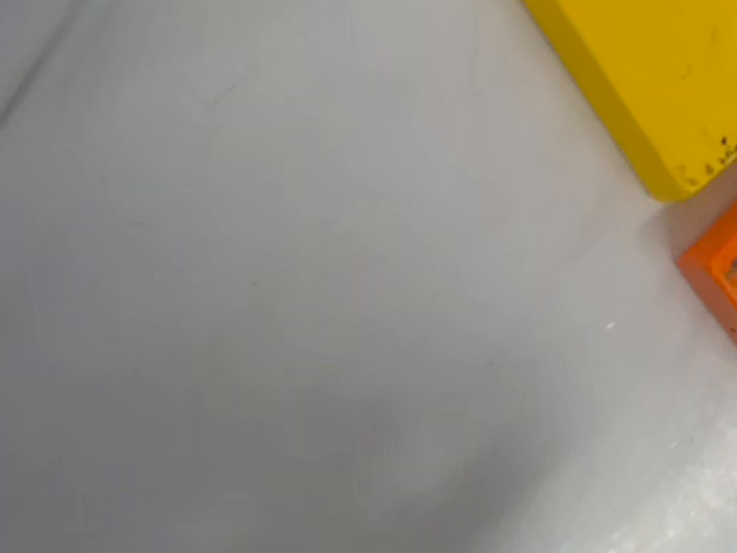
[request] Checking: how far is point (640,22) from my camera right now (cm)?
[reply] 11.0 centimetres or so.
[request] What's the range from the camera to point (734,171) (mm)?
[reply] Point (734,171) sits about 126 millimetres away.
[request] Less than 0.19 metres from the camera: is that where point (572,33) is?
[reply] Yep.
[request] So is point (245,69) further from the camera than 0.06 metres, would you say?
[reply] Yep.
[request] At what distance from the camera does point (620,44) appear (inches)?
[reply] That's 4.3 inches.
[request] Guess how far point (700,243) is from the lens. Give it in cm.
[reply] Estimated at 12.0 centimetres.
